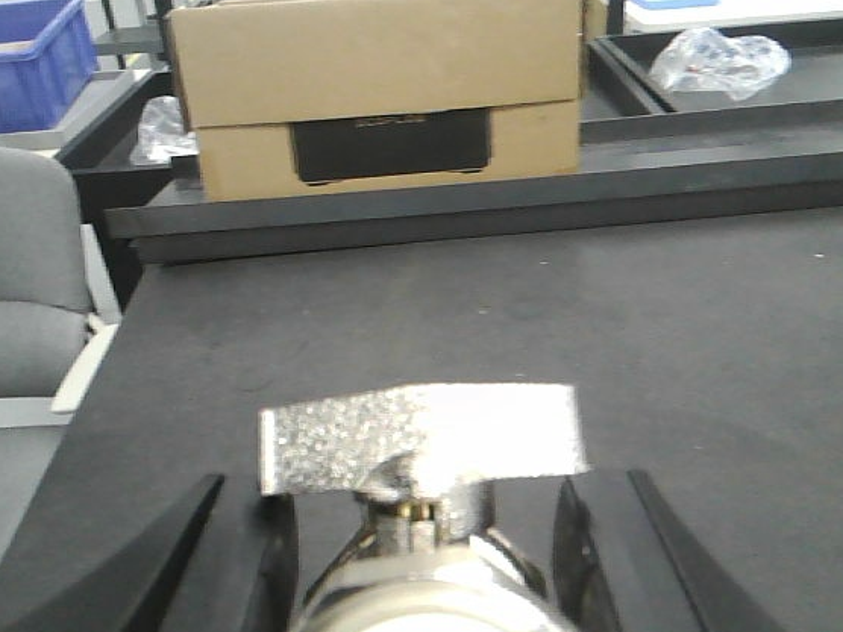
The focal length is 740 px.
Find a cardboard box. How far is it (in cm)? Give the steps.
Position in the image: (378, 82)
Edges: (182, 105), (582, 73)
Size in the image = sqrt((582 - 182)**2 + (105 - 73)**2) = 401 px
Physical size ~ 47.1 cm
Distance from the camera = focal length * physical size / size in the image = 740 * 47.1 / 401 = 86.9 cm
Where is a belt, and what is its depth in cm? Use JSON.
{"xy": [704, 325], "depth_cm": 77.7}
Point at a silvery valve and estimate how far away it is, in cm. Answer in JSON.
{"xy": [419, 438], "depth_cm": 9.8}
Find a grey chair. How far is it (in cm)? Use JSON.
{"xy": [6, 294], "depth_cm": 115.4}
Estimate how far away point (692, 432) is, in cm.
64.5
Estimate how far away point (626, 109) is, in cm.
155.4
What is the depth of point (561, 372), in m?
0.726
